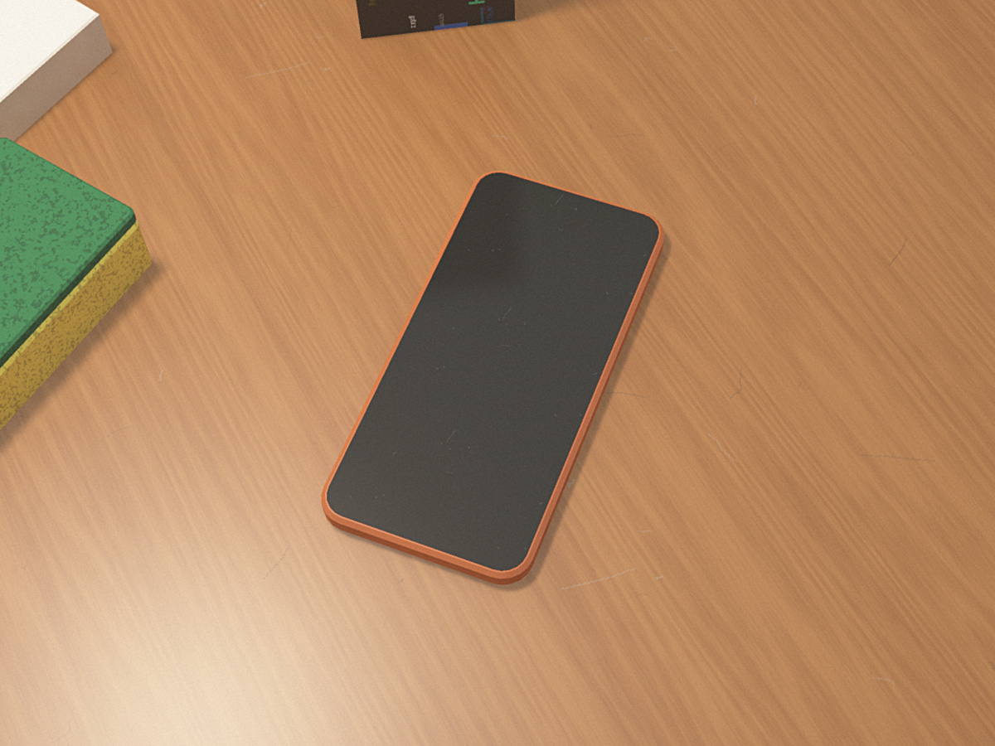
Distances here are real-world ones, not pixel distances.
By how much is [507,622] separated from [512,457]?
5.6 centimetres

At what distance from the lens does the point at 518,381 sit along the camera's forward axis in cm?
55.5

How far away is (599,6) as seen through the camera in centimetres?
65.2

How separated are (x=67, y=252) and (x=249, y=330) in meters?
0.068

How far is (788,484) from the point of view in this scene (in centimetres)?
54.2

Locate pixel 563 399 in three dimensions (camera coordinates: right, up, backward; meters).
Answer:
(0.022, -0.009, -0.551)

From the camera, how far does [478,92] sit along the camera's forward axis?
0.631m

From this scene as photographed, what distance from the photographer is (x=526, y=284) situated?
1.887 feet

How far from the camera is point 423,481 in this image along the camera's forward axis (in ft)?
1.762

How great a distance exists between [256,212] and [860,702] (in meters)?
0.277

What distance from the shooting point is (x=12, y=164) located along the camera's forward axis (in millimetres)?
577

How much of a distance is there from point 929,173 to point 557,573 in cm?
21.2

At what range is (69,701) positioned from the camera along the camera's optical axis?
20.09 inches

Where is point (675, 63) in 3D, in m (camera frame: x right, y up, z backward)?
(0.069, 0.121, -0.636)

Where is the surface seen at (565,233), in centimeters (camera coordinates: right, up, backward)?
(2.5, 5.0, -58.6)

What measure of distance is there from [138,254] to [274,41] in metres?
0.117

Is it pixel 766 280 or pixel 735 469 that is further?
pixel 766 280

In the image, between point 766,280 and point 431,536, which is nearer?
point 431,536

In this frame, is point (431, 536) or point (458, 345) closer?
point (431, 536)

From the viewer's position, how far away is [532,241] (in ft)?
1.918

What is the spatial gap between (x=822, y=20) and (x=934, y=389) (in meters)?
0.170
